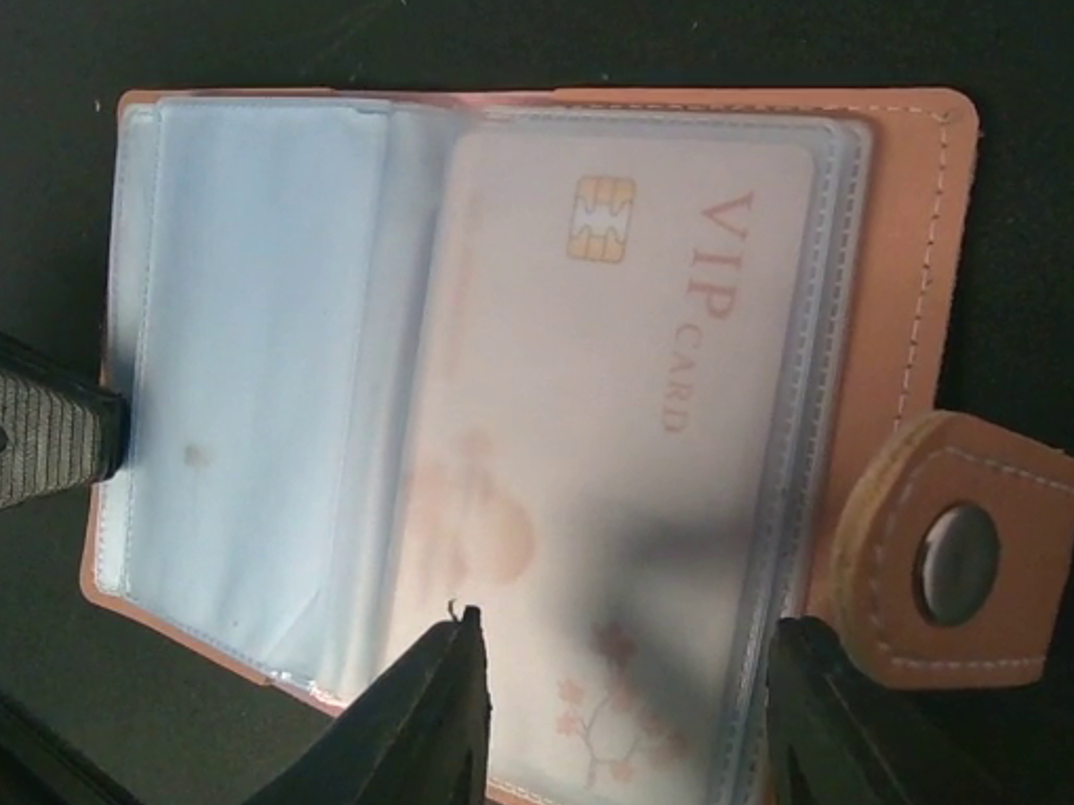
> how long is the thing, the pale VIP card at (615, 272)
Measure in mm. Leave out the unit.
92
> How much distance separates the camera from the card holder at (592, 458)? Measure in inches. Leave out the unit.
4.4
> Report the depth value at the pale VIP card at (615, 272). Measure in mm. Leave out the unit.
111
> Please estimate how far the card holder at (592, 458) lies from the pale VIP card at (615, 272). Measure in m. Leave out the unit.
0.025
